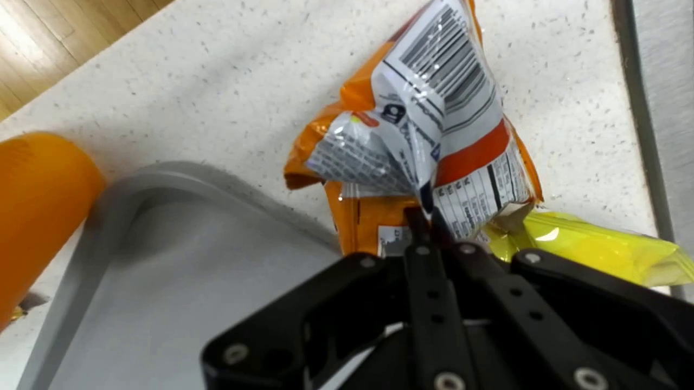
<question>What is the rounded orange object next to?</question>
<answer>It is next to the grey tray.</answer>
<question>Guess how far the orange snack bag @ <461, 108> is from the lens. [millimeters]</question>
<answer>approximately 147 millimetres</answer>
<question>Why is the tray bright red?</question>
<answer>The tray isn't red; it's grey.</answer>
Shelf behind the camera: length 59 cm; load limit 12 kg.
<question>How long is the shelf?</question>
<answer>The shelf is 59 cm long.</answer>
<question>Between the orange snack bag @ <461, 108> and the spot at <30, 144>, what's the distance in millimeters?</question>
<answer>approximately 228 millimetres</answer>
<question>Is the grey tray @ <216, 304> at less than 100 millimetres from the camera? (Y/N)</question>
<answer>N</answer>
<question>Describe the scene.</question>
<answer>A black gripper is at an orange-and-white snack bag over a speckled white surface. A shiny yellow packet lies to the right, and a grey tray and a rounded orange object are on the left. A bit of wooden floor shows in the top left corner.</answer>
